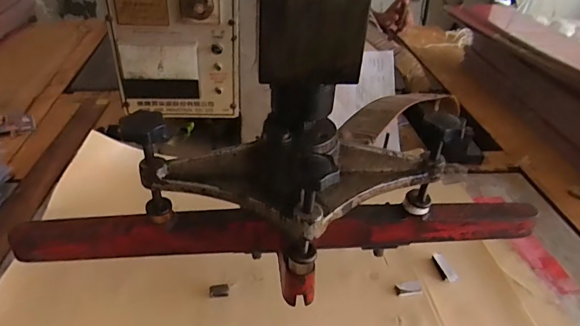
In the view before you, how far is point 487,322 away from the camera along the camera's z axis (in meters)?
0.430

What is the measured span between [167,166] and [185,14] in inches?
9.74

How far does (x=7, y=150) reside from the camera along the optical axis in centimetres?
66.0

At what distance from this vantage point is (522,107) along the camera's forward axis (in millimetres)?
817

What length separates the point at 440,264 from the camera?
19.06 inches

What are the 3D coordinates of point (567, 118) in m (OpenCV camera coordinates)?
(0.459, -0.074, 0.715)

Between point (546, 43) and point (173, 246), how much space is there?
1098mm

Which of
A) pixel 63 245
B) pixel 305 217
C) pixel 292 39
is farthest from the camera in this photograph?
pixel 63 245

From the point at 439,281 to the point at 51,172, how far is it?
1.745ft

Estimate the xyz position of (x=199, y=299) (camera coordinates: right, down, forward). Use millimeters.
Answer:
(-91, 137, 432)

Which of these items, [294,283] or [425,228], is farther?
[425,228]

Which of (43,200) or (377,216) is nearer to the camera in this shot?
(377,216)

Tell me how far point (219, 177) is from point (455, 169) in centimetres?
45.5

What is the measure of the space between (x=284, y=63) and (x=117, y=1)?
0.323 metres

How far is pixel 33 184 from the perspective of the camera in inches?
23.10

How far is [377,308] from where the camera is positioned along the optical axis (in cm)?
44.2

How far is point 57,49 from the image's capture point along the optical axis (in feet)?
3.315

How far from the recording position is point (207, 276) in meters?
0.455

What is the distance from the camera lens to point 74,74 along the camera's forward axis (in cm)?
91.1

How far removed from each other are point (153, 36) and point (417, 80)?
1.598ft

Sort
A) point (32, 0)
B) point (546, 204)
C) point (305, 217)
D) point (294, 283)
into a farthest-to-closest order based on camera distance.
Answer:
point (32, 0) > point (546, 204) > point (294, 283) > point (305, 217)

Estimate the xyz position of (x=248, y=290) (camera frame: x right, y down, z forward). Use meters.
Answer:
(-0.042, 0.131, 0.444)

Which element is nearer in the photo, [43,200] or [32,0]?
[43,200]
